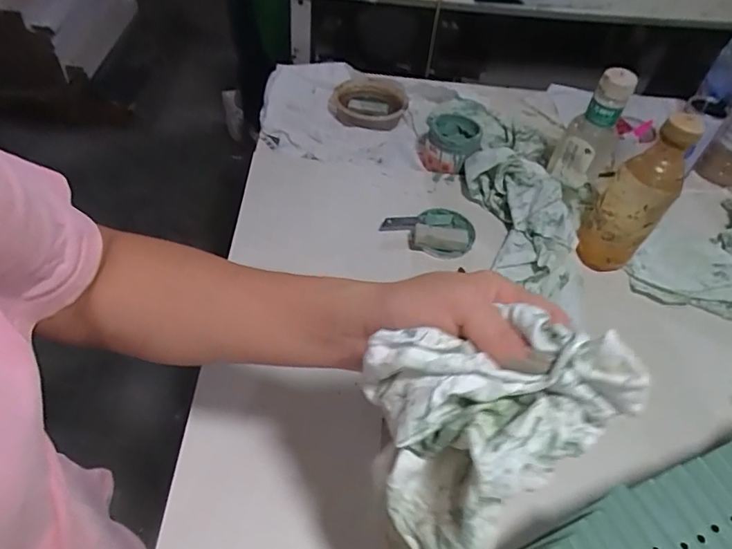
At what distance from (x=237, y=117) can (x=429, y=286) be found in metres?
2.153

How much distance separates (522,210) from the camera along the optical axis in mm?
695

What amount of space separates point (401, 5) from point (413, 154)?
87.3 cm

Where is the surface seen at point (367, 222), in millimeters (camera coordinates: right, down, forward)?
(1, -71, 691)

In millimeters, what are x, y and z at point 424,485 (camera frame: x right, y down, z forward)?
(33, 120, 288)

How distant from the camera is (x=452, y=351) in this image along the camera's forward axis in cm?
25.6

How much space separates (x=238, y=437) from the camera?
0.483m

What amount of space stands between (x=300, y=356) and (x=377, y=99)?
722 mm

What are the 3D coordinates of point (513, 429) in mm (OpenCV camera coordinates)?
(69, 73, 238)

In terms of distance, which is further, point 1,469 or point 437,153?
point 437,153

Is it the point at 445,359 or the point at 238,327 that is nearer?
the point at 445,359

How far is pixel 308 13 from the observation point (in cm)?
130.5

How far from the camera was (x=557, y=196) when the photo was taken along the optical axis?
68.1cm

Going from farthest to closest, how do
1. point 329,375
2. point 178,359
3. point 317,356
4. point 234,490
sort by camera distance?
point 329,375 → point 234,490 → point 178,359 → point 317,356

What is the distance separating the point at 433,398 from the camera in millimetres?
246

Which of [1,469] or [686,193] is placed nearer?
[1,469]

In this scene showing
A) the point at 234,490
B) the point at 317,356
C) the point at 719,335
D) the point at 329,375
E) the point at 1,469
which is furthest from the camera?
the point at 719,335

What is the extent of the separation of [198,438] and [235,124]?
78.03 inches

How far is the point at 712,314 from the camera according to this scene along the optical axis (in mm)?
649

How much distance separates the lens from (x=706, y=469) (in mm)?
367

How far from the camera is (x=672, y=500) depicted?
34.8 centimetres

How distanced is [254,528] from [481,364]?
306 millimetres

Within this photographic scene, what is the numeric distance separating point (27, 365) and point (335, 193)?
20.37 inches
